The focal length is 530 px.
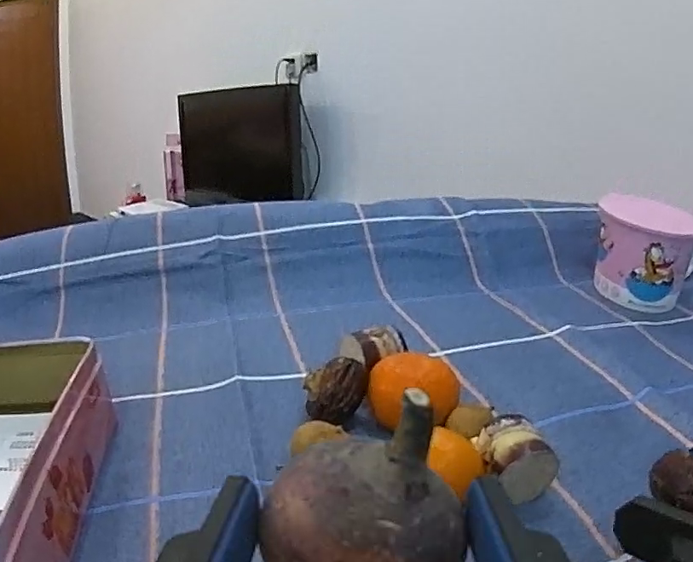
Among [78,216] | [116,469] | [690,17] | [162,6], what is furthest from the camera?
[78,216]

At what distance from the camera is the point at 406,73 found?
4.686 ft

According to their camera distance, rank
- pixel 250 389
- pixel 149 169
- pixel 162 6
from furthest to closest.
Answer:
pixel 149 169, pixel 162 6, pixel 250 389

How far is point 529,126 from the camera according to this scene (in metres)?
1.192

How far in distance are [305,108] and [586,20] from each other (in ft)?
3.373

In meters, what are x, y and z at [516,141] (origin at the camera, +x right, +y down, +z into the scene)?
(0.419, -0.358, 1.226)

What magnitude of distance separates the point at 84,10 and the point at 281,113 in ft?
9.263

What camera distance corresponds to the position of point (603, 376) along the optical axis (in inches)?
11.69

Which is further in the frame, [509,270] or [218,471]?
[509,270]

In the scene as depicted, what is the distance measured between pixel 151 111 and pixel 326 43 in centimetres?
145.3

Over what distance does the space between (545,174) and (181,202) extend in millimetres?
1639

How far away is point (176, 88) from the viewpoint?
2.404 meters

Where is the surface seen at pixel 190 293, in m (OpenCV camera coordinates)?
(-0.125, 0.008, 0.406)

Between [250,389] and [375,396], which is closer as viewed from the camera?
[375,396]

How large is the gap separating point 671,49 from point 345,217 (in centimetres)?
91.3

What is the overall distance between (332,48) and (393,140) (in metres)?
0.405

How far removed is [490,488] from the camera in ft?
0.340

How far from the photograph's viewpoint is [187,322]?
0.377m

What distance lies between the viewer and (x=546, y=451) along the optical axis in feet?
0.647

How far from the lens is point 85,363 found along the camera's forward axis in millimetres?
229

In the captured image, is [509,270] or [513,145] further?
[513,145]

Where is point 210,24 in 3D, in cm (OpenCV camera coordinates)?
(-60.3, -116.4, 207.7)

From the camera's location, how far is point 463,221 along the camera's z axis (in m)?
0.479
